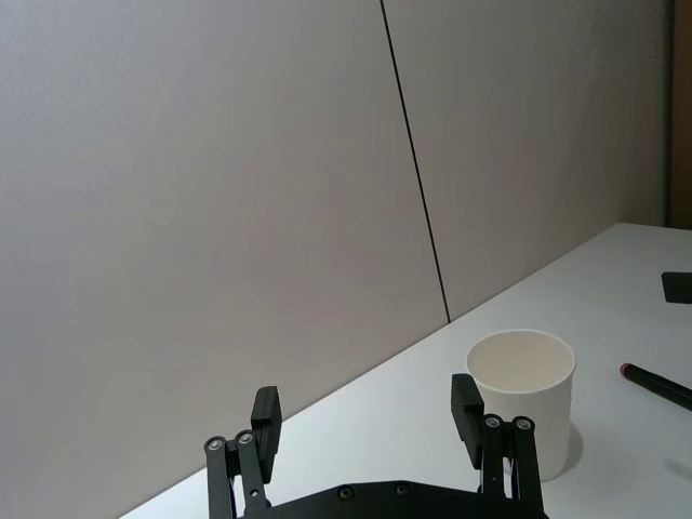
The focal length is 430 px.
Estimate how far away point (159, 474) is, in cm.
46.4
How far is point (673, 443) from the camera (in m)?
0.368
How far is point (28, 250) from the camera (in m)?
0.373
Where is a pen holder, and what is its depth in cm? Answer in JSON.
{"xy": [521, 399], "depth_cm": 32.2}
